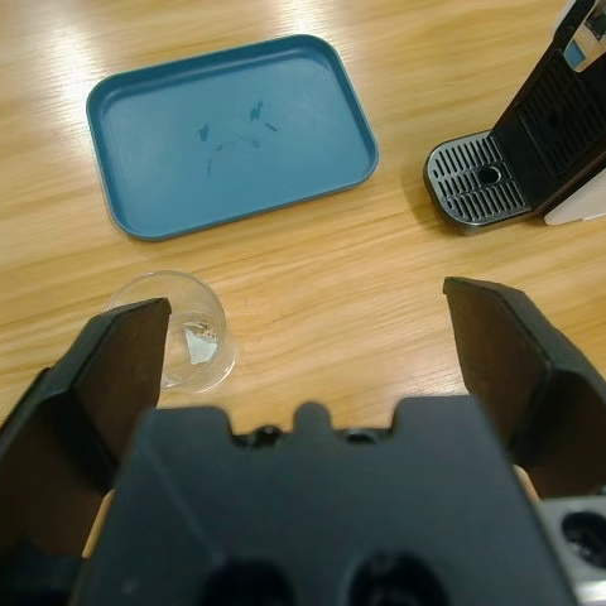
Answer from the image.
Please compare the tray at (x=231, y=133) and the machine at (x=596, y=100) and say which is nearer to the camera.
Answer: the machine
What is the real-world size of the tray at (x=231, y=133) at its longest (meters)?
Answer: about 0.242 m
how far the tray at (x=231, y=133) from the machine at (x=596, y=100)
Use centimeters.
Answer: about 27.7 cm
